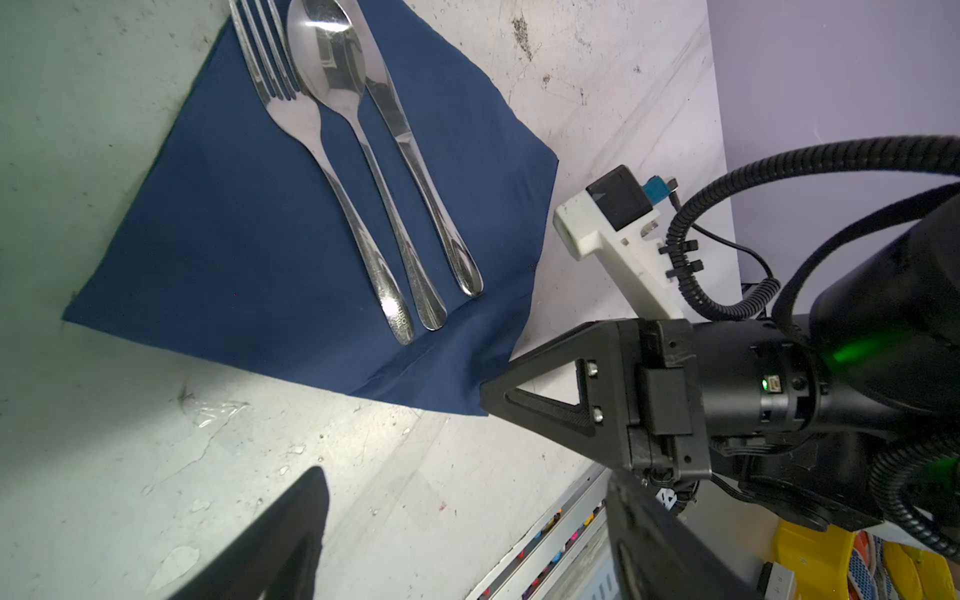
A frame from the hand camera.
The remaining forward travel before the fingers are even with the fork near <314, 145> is 4.7 inches.
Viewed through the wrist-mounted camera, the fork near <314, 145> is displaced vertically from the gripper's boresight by 2.9 inches up.
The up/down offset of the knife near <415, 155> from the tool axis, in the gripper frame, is 2.7 inches up.
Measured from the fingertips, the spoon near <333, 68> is 7.4 inches away.
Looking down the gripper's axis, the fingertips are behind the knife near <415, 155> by 5.9 inches.
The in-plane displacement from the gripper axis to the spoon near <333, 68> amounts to 2.6 inches left and 4.2 inches up.
